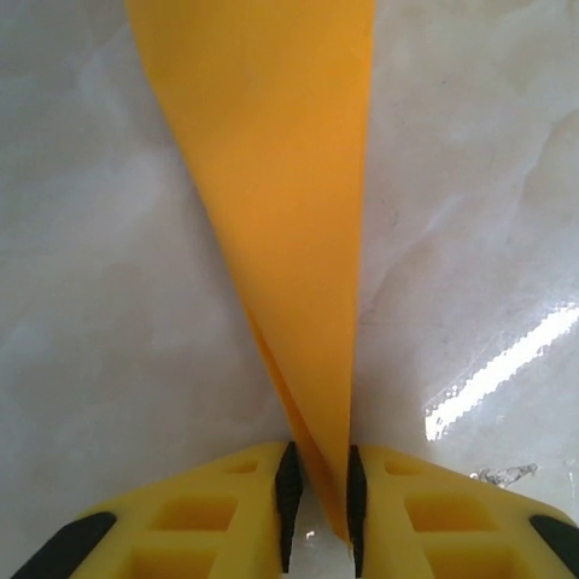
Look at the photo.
Query: What's the spacing between the jaw tips and the orange-yellow paper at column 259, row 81? In cm, please. A rough figure will do. Tell me briefly.
Result: About 7 cm straight-line.
